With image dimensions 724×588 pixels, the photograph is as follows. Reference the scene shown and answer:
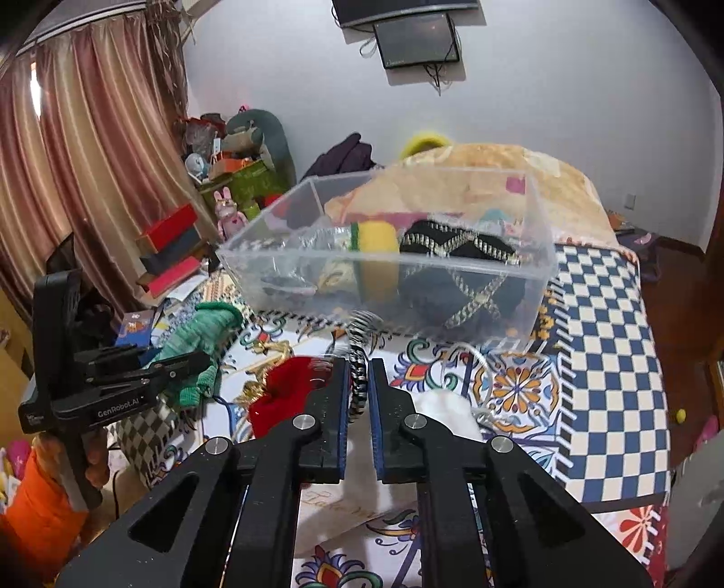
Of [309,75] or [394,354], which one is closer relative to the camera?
[394,354]

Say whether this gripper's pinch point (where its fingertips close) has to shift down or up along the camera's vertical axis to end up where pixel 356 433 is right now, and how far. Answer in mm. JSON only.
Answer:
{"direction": "down", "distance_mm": 30}

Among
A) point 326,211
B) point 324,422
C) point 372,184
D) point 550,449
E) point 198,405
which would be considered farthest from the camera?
point 326,211

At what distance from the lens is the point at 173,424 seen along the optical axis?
0.632ft

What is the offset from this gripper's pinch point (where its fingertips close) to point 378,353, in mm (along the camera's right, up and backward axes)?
(17, -2, -69)

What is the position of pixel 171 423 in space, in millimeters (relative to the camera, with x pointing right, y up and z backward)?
(-162, -110, -193)

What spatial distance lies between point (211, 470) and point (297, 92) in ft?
6.14

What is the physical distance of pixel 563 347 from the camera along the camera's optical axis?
15.5 centimetres

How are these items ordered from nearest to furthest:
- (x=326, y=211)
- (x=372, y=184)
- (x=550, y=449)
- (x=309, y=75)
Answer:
1. (x=550, y=449)
2. (x=372, y=184)
3. (x=326, y=211)
4. (x=309, y=75)

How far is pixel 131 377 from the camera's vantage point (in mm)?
144

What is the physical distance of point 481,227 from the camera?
0.27 meters

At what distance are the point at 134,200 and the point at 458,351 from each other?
193.9 cm

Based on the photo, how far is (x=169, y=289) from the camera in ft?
2.63

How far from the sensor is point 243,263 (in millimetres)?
219

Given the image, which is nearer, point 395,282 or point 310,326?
point 395,282

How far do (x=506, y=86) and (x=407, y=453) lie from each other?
5.229ft

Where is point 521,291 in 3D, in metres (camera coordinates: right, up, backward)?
(0.087, 0.004, -0.128)

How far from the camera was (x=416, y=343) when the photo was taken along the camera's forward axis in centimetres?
19.6

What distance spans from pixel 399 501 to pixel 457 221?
262 mm

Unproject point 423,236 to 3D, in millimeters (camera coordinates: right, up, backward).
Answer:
(53, 48, -204)

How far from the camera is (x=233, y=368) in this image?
225mm

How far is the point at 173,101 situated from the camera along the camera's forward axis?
52.77 inches

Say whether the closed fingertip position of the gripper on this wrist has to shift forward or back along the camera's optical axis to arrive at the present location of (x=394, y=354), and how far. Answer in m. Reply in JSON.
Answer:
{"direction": "forward", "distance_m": 0.066}

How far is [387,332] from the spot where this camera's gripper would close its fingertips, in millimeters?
87

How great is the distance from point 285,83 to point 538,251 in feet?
6.04

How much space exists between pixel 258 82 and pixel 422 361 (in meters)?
1.99

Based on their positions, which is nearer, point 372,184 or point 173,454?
point 173,454
